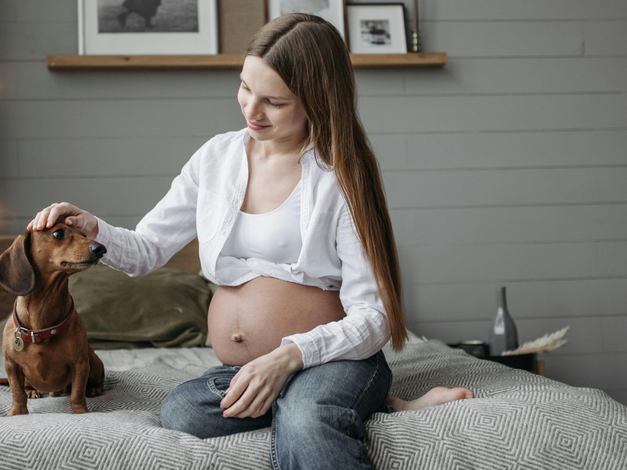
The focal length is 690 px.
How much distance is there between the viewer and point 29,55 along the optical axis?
283 cm

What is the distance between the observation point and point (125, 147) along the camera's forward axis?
114 inches

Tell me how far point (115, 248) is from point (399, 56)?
194cm

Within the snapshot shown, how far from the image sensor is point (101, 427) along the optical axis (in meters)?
1.14

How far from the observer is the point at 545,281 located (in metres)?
3.17

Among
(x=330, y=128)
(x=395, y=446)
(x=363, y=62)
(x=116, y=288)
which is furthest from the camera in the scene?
(x=363, y=62)

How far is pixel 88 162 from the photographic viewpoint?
2881 millimetres

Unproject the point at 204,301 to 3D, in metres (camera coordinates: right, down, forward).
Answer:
(-0.40, 0.24, 2.50)

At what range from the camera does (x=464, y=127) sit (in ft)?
10.2

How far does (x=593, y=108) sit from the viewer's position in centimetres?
320

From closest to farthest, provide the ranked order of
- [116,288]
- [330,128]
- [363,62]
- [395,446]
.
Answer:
[395,446]
[330,128]
[116,288]
[363,62]

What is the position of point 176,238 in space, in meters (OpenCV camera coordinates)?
(-0.32, 0.01, 1.59)

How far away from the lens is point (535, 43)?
3.16 metres

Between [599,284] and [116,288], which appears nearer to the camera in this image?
[116,288]

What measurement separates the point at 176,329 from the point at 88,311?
0.31 metres

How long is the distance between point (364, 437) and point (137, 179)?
2024 mm

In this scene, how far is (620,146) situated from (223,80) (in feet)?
5.94

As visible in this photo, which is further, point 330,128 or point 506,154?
point 506,154

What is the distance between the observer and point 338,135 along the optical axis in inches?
56.6

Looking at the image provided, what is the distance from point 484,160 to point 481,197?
163 millimetres

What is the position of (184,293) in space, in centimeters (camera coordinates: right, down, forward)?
(-47, 21, 248)

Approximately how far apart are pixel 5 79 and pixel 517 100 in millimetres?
2230
